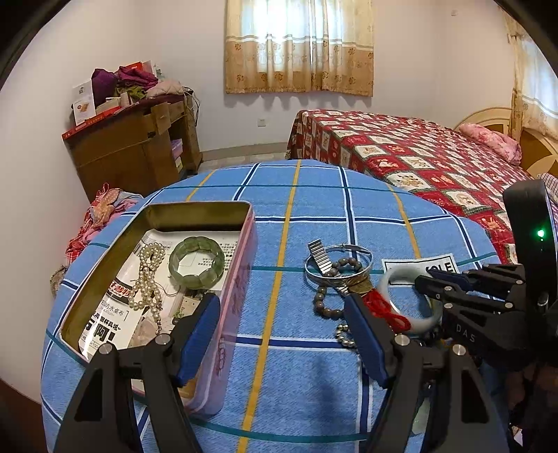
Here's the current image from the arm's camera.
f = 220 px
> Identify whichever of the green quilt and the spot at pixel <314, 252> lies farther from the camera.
Not in view
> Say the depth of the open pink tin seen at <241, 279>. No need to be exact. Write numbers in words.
Seventeen centimetres
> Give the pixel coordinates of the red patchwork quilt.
<419, 157>
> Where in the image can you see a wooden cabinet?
<140, 146>
